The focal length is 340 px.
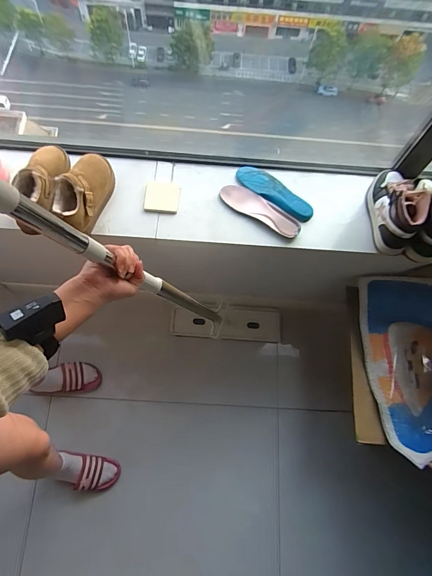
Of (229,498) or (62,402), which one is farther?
(229,498)

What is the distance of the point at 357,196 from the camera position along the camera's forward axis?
96.1cm

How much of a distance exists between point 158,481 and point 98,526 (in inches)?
11.85

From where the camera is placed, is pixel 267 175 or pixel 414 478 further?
pixel 414 478

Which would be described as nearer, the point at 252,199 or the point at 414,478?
the point at 252,199

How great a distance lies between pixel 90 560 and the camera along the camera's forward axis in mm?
1219

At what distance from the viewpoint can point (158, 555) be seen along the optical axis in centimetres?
123.5

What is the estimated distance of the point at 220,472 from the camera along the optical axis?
55.87 inches

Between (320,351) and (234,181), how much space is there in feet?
2.301

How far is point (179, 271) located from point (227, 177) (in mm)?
381

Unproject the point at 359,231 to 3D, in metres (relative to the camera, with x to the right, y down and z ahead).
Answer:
(0.377, -0.144, 0.928)

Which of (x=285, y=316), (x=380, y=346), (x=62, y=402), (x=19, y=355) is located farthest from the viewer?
(x=285, y=316)

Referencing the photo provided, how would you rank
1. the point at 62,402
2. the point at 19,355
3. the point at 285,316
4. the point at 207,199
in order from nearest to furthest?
the point at 19,355
the point at 207,199
the point at 62,402
the point at 285,316

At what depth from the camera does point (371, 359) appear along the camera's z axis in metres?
1.012

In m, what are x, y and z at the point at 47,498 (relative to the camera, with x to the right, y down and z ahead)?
(-0.767, 0.960, 1.426)

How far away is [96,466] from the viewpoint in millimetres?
1045

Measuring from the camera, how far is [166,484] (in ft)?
4.815

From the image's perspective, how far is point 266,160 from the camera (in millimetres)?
993

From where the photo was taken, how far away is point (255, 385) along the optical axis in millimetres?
1288

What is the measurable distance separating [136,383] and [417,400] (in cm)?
95.8

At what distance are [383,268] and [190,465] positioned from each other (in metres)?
1.142

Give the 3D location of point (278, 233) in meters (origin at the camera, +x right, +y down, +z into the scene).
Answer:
(0.159, -0.136, 0.904)
